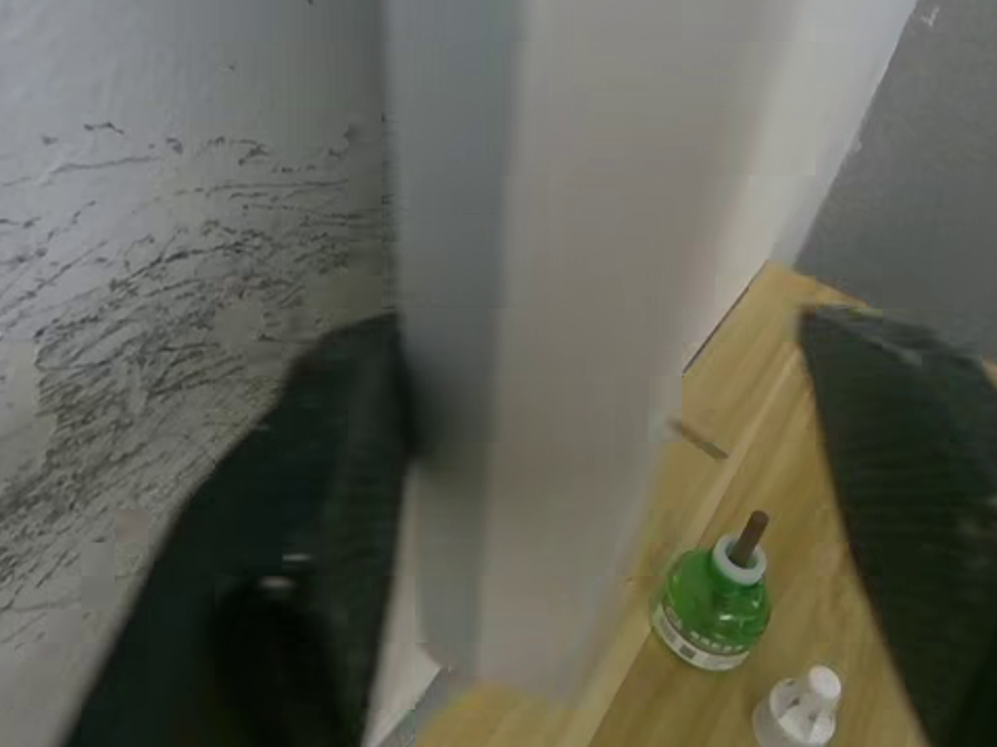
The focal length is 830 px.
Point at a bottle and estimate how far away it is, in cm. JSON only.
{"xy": [712, 604], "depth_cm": 32.6}
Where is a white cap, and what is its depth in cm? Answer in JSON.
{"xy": [795, 718], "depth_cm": 30.6}
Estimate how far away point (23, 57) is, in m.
0.067
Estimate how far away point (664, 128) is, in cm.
7.1
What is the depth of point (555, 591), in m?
0.104
